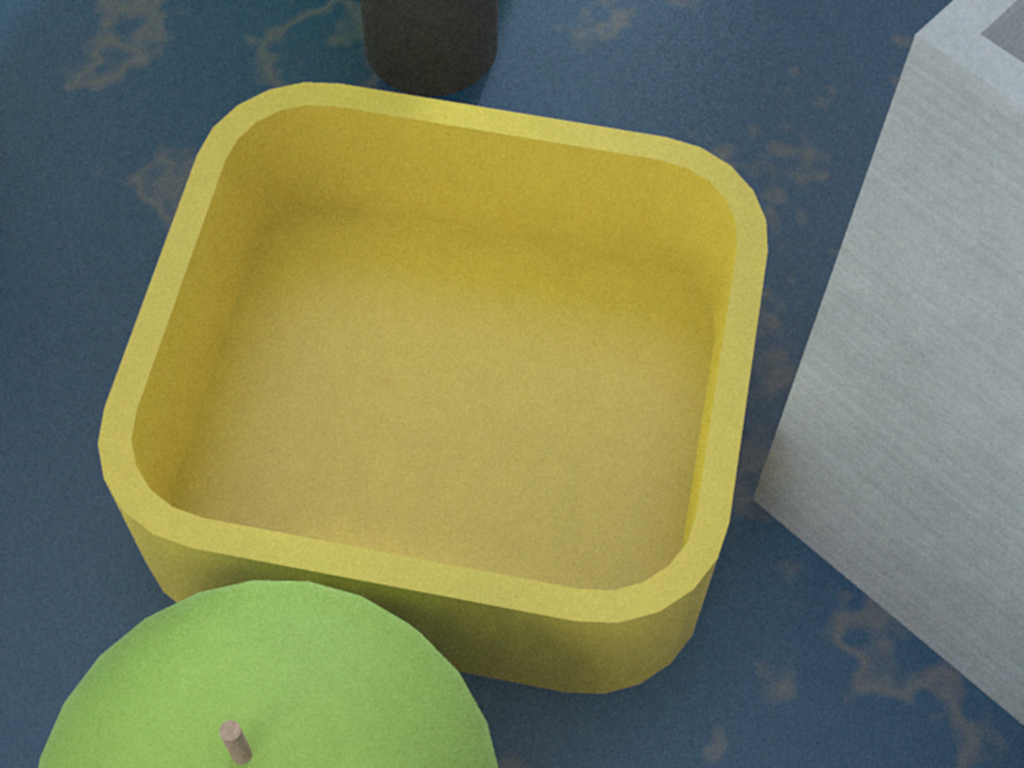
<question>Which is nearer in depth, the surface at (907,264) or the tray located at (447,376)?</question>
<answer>surface at (907,264)</answer>
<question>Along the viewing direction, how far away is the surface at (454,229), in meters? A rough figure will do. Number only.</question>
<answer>0.30</answer>
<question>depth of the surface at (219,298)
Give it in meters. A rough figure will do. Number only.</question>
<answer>0.28</answer>
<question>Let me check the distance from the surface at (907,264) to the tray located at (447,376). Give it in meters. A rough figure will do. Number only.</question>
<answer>0.11</answer>
